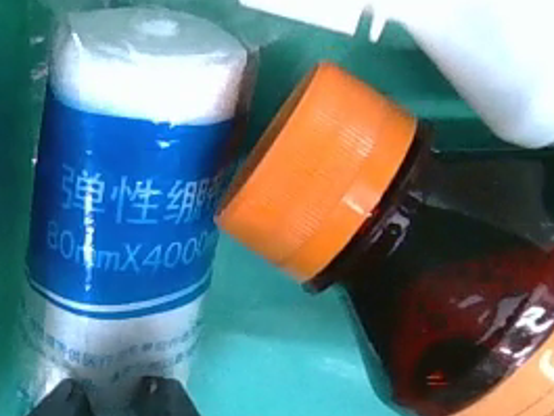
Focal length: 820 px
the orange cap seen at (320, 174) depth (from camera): 11.0 centimetres
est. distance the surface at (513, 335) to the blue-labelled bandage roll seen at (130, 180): 5.6 centimetres
